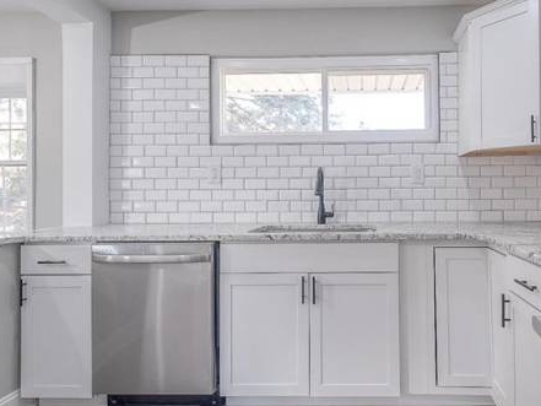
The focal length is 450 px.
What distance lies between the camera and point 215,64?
3.21 m

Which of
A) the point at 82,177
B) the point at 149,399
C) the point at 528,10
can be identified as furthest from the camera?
the point at 82,177

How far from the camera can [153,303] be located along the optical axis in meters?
2.50

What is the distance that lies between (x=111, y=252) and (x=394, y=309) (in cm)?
152

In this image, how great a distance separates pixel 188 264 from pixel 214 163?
0.94 metres

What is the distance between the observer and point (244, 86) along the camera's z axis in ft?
10.5

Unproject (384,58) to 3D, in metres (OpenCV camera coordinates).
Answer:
(0.79, -1.00, 2.93)

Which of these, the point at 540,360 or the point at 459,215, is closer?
the point at 540,360

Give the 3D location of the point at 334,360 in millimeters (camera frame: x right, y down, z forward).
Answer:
(347, 821, 2339)

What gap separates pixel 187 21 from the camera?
3.22 meters

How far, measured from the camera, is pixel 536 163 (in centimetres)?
271

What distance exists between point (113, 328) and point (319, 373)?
111 cm

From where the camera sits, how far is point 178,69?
323 cm

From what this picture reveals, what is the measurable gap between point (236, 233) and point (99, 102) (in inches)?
58.0

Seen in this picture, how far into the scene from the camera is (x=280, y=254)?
239cm

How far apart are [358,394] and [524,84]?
6.08 feet

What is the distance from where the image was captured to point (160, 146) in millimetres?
3267

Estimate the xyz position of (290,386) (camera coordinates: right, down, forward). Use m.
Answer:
(0.12, 0.96, 2.39)

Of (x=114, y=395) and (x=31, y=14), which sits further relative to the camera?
(x=31, y=14)

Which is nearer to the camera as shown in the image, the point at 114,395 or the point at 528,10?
the point at 528,10

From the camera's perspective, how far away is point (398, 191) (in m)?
2.92

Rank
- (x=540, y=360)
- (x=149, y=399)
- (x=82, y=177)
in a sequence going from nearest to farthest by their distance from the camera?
(x=540, y=360), (x=149, y=399), (x=82, y=177)

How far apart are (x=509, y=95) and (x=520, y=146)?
11.4 inches
